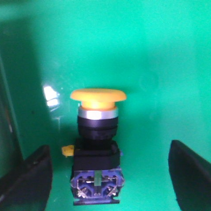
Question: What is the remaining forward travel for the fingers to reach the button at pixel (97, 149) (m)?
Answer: 0.015

